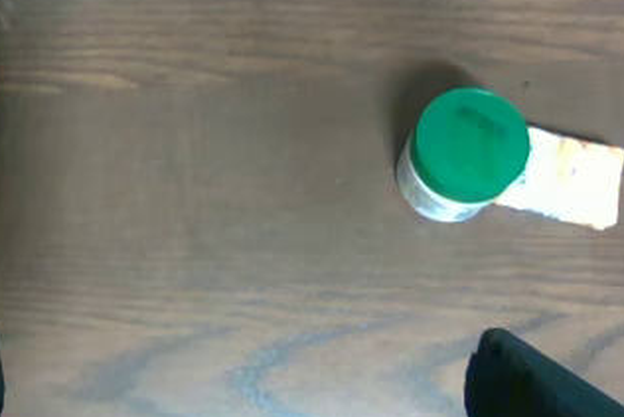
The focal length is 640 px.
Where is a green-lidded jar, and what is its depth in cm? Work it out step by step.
Position in the image: (465, 159)
Opposite edges: (422, 115), (500, 193)
Size in pixels = sqrt((500 - 422)^2 + (193 - 115)^2) = 110 px
Actual size: about 6.2 cm
Distance = focal length * actual size / size in pixels = 640 * 6.2 / 110 = 36.1 cm
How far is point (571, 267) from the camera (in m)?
0.428
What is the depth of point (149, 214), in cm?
46.5
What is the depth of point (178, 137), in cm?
48.0
